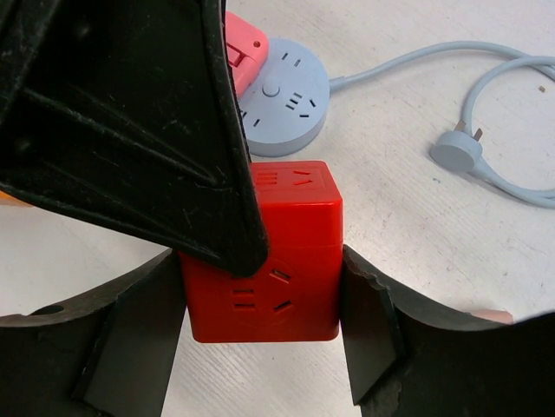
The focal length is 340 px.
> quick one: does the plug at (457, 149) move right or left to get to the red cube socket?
Left.
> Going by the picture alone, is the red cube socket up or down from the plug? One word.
Down.
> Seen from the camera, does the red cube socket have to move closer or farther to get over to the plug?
Farther.
